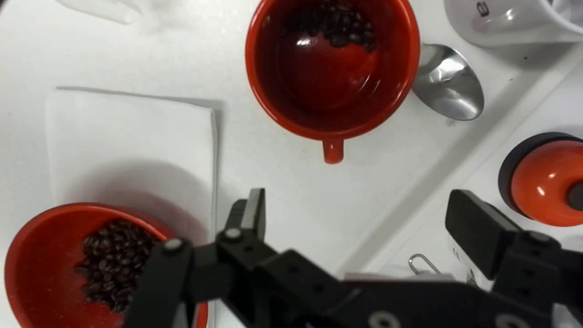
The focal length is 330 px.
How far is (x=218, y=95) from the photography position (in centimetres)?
26.8

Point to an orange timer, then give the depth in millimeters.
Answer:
(551, 182), 218 millimeters

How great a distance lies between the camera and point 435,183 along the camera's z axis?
26.0 cm

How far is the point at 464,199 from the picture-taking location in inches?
5.76

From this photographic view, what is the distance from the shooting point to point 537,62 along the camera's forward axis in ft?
0.742

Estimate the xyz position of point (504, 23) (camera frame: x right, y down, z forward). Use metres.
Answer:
(0.112, -0.074, 0.176)

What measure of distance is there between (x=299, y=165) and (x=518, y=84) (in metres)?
0.169

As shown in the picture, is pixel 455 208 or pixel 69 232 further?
pixel 69 232

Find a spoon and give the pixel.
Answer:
[451,86]

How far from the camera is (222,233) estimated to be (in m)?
0.117

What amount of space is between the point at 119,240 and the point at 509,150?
0.330 meters

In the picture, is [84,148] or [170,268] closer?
[170,268]

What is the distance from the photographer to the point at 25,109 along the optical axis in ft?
0.931

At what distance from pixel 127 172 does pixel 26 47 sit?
12.6 cm

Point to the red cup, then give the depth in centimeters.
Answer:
[328, 86], 24.8 centimeters

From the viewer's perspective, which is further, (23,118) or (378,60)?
(23,118)

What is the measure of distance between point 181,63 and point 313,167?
134 millimetres

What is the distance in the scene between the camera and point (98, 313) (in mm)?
311

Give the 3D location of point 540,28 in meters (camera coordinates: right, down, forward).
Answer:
(0.114, -0.062, 0.153)

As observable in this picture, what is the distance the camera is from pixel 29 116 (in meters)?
0.286
